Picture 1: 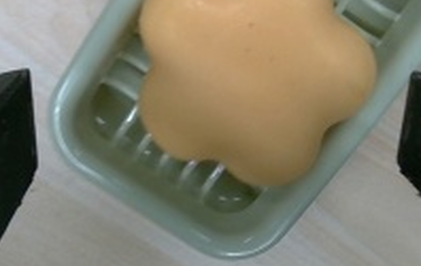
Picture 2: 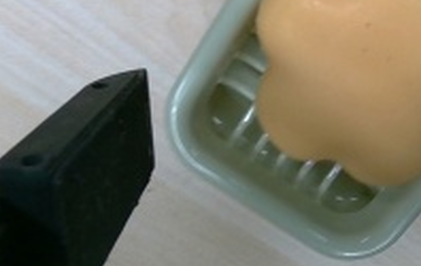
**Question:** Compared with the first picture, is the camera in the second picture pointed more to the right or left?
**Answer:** Left

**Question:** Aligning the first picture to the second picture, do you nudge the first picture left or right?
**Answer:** Right

